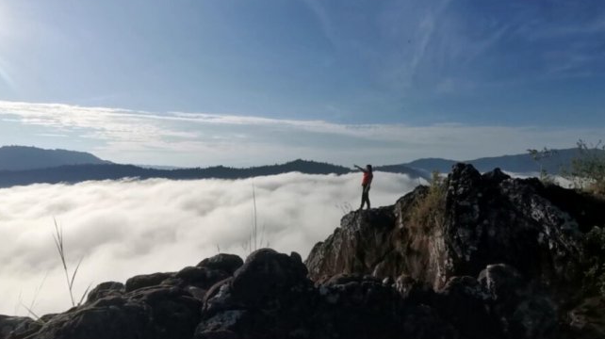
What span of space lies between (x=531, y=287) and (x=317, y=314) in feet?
13.5

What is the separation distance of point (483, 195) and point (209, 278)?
25.2 feet

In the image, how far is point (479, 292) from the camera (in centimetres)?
841

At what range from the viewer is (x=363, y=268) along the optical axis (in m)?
14.6

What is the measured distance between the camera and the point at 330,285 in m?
8.61

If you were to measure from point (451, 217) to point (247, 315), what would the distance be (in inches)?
269

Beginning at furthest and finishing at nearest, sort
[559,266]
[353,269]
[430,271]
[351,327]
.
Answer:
[353,269], [430,271], [559,266], [351,327]

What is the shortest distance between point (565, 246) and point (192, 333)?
28.8ft

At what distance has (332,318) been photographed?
7994 millimetres

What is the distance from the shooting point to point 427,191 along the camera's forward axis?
579 inches

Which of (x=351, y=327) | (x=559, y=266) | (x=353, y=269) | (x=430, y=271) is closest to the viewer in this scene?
(x=351, y=327)

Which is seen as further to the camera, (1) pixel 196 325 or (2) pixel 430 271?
(2) pixel 430 271

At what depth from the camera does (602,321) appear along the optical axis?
8.59 m

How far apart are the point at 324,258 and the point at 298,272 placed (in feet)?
26.1

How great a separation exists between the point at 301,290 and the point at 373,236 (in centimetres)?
694

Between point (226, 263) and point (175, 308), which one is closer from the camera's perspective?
point (175, 308)

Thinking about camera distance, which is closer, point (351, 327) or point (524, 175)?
point (351, 327)

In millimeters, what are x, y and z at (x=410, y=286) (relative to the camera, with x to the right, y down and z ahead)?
(2140, 2330, 8627)

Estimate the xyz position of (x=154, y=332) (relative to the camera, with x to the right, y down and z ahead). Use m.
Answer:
(-2.53, 2.79, 7.40)

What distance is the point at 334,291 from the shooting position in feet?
27.6

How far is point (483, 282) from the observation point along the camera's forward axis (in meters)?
8.51

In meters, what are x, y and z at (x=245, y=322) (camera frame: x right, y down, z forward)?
(-1.01, 2.71, 7.67)

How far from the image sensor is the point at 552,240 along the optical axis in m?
10.7
